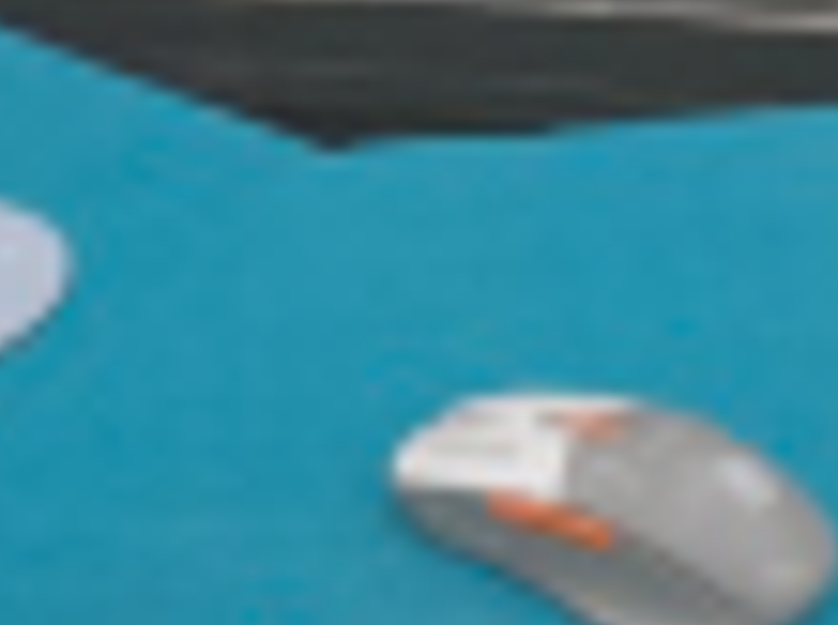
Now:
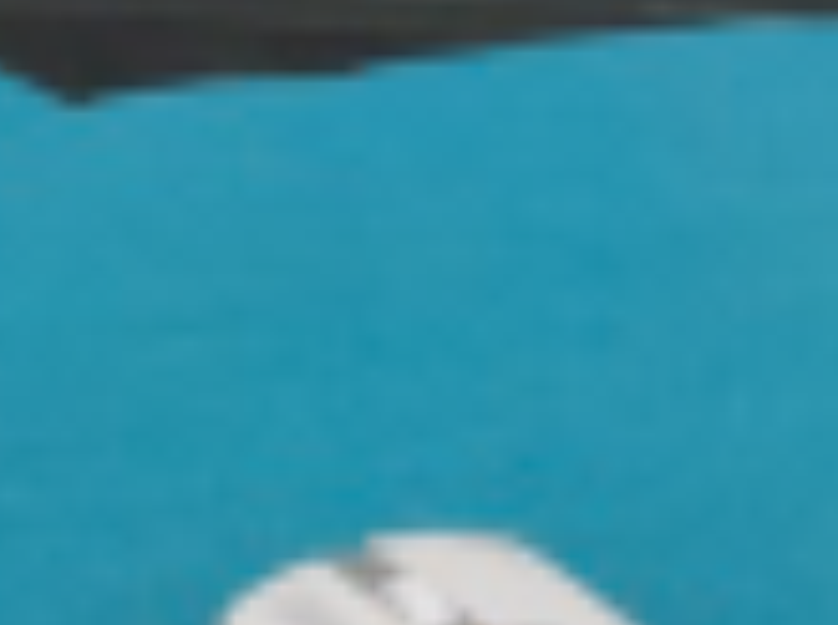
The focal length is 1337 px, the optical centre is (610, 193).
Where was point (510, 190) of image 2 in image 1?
[655, 206]
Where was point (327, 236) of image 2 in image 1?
[535, 229]
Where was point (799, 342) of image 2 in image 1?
out of view
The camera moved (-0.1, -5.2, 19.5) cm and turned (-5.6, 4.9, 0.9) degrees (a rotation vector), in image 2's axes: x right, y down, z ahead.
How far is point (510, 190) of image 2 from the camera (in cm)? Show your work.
Match in image 1: (655, 206)
Lens distortion: small
With the camera's turn undone = (655, 206) rotated by (5.6, -4.9, -0.9) degrees = (540, 75)
Shift in y = 75 - 190 = -115 px
Pixels from centre = 75 - 193 = -118 px
Depth = (focal length * move down - pixels from centre * move ahead) / shift = (1337 * (-5.2) - (-118) * 19.5) / (-115) = (-6952.4 - (-2301)) / (-115) = -4651.4 / (-115) = 40.4 cm
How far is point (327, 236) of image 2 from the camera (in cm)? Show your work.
Match in image 1: (535, 229)
Lens distortion: small
With the camera's turn undone = (535, 229) rotated by (5.6, -4.9, -0.9) degrees = (419, 100)
Shift in y = 100 - 236 = -136 px
Pixels from centre = 100 - 193 = -93 px
Depth = (focal length * move down - pixels from centre * move ahead) / shift = (1337 * (-5.2) - (-93) * 19.5) / (-136) = (-6952.4 - (-1813.5)) / (-136) = -5138.9 / (-136) = 37.8 cm
